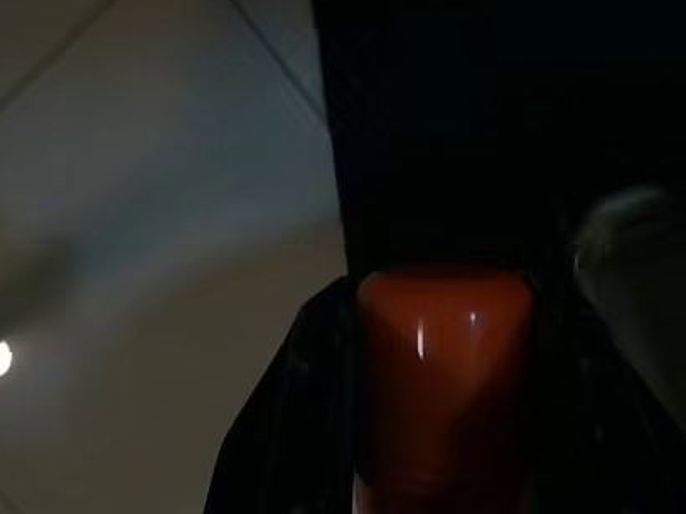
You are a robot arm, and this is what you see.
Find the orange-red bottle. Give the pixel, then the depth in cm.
(444, 454), 9.1 cm
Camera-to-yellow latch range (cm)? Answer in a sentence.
No yellow latch in view, so I can't say.
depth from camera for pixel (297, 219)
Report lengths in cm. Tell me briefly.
67.0 cm.
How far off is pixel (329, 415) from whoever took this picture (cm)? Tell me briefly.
About 7.8 cm from the camera.
